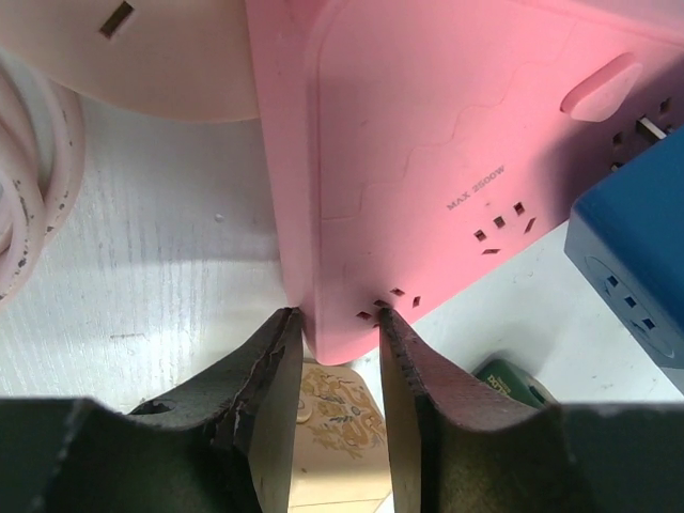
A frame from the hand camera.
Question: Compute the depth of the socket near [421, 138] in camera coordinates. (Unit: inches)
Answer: 4 inches

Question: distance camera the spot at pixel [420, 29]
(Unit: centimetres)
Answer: 8 centimetres

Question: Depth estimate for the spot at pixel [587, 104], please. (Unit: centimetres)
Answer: 11 centimetres

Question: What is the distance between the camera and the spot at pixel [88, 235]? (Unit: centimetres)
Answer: 13 centimetres

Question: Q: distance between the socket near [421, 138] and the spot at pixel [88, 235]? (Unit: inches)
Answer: 4 inches

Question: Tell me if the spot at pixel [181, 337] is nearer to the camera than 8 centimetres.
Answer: no

